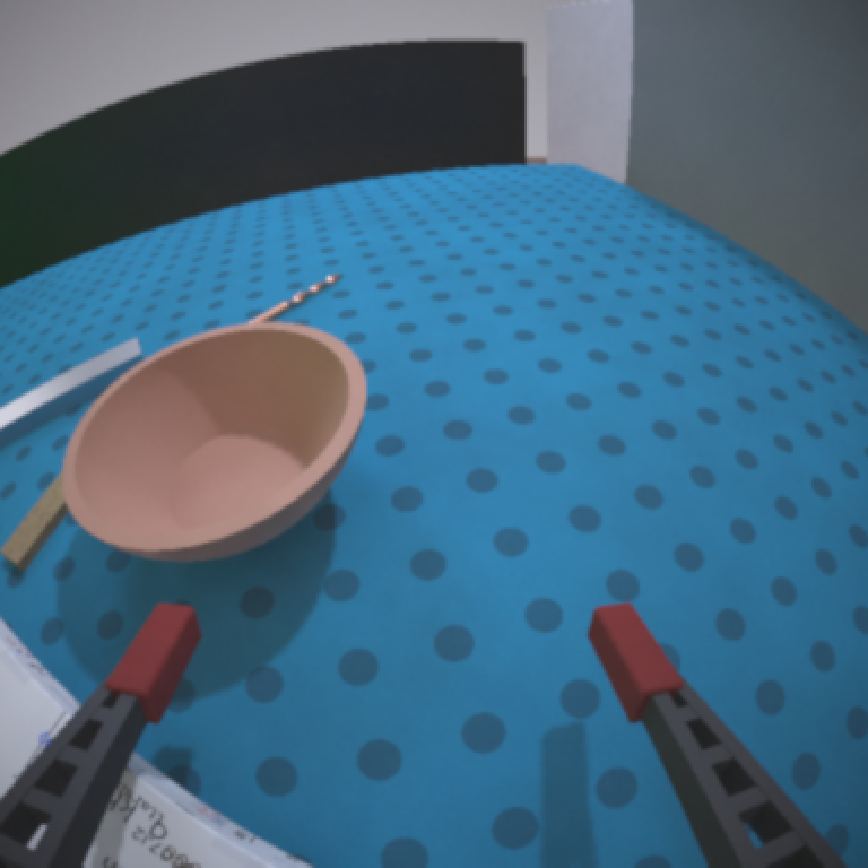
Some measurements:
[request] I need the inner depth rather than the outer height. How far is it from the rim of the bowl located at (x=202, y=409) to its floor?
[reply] 29 mm
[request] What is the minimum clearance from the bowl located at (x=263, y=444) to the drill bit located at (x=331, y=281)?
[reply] 56 mm
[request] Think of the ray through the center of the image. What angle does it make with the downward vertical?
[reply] 46 deg
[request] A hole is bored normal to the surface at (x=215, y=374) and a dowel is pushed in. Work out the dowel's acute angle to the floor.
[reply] 31 deg
